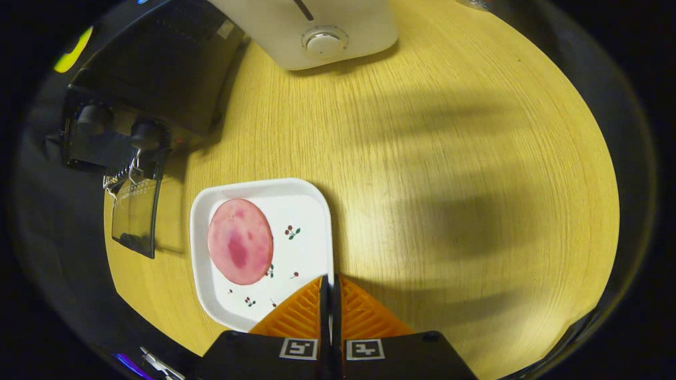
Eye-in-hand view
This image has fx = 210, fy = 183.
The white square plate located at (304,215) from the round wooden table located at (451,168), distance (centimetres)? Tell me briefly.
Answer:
They're about 11.2 cm apart.
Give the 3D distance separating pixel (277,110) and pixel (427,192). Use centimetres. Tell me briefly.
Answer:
Just about 15.8 cm.
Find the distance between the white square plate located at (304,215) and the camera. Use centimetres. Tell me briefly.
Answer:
Close to 15.7 cm.
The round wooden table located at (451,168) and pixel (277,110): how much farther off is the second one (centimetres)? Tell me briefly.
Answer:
Depth difference is 5.6 cm.
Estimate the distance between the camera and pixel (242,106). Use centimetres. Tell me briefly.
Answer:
20.9 cm.
